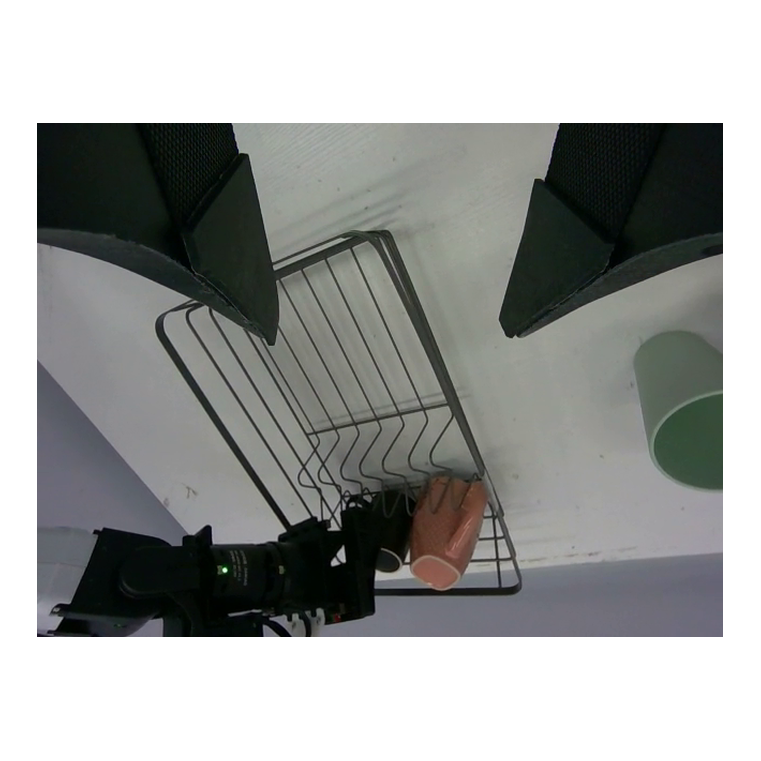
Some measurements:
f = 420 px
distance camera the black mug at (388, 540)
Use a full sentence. The picture puts the black mug at (388, 540) at a depth of 18.0 inches.
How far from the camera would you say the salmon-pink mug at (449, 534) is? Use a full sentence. The scene depth at the salmon-pink mug at (449, 534) is 17.4 inches.
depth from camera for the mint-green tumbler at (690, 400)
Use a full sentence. The scene depth at the mint-green tumbler at (690, 400) is 10.7 inches.
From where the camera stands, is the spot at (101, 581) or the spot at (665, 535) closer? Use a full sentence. Of the spot at (665, 535) and the spot at (101, 581), the one nearer the lens is the spot at (101, 581).
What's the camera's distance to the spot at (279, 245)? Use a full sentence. The camera is separated from the spot at (279, 245) by 17.5 inches.
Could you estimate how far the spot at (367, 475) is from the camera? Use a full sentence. The camera sees the spot at (367, 475) at a depth of 22.5 inches.
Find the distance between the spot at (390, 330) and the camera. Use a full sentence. Measured from the camera, the spot at (390, 330) is 17.9 inches away.
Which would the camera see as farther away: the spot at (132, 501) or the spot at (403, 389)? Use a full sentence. In this photo, of the spot at (132, 501) and the spot at (403, 389), the more distant one is the spot at (132, 501).
